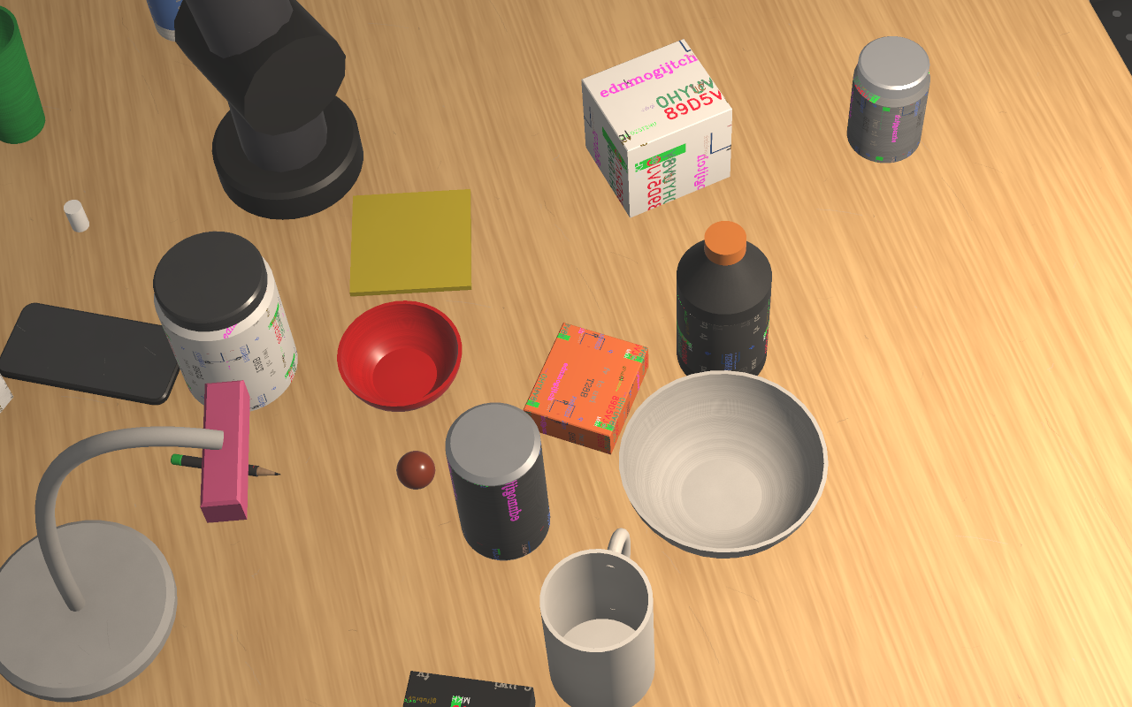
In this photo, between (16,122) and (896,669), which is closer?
(896,669)

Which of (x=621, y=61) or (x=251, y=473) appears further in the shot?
(x=621, y=61)

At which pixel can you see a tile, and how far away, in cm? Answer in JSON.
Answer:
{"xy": [411, 243], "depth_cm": 154.6}

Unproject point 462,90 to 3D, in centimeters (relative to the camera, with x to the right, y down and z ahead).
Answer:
(-8.9, -22.6, 163.8)

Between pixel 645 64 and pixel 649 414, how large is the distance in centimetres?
30.4

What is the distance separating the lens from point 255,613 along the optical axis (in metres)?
1.380

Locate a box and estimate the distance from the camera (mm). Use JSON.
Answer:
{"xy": [587, 387], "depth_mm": 1436}

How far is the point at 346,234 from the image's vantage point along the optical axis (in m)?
1.561

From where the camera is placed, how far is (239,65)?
4.692ft

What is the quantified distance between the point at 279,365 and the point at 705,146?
1.245 ft

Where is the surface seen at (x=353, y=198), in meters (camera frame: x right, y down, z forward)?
(-0.176, -0.128, 1.573)

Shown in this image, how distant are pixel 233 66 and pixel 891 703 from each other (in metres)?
0.670

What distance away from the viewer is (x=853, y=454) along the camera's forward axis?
4.679 ft

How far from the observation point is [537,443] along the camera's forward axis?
1.307m

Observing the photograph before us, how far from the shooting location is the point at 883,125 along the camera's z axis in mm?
1526

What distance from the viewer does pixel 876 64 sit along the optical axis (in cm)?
150.4

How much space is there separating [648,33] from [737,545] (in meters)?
0.509

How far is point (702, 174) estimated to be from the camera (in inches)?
61.10

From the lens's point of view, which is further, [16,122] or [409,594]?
[16,122]
